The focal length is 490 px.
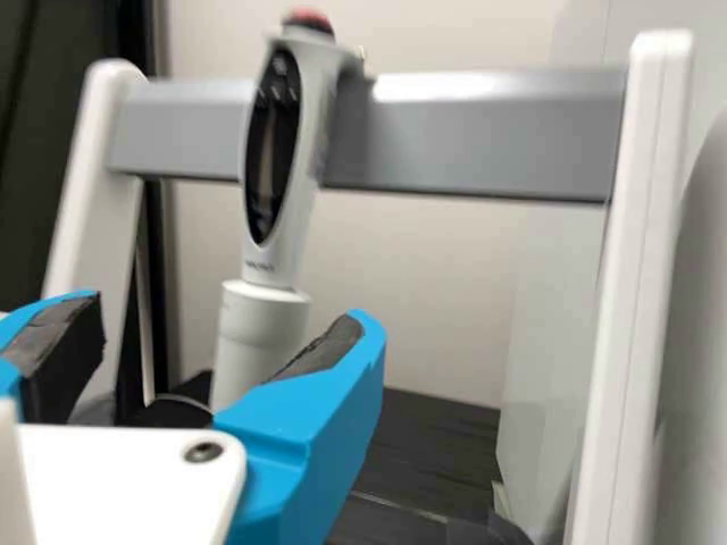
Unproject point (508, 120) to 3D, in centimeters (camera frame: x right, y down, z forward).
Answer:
(5.7, -6.0, 19.6)

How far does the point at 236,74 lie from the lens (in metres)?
1.03

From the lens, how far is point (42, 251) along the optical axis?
0.98 meters

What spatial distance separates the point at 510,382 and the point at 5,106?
0.95 m

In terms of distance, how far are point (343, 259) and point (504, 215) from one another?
334 mm

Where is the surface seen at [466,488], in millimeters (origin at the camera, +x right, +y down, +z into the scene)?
(111, 232, 536)

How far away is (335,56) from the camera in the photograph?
21.5 cm

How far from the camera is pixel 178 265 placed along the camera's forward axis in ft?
4.00

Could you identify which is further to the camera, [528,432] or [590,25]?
[528,432]

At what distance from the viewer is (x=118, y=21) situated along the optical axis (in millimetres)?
1081

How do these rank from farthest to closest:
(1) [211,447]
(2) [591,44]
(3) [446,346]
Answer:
(3) [446,346] → (2) [591,44] → (1) [211,447]

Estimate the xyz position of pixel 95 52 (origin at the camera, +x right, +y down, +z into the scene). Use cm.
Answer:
(-55.3, -45.8, 104.0)

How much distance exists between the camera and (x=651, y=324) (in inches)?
6.51

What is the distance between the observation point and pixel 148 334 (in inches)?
48.82

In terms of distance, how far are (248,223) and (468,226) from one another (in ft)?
2.44

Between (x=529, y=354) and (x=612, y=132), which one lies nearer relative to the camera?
(x=612, y=132)

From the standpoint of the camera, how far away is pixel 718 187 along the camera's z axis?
0.18 meters

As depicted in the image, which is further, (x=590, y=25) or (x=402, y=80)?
(x=590, y=25)

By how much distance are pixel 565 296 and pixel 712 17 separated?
18.6cm

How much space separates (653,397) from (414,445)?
0.48 meters

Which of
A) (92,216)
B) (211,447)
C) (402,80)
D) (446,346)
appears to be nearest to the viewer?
(211,447)

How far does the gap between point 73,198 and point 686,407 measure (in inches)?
11.82

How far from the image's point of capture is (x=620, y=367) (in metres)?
0.17
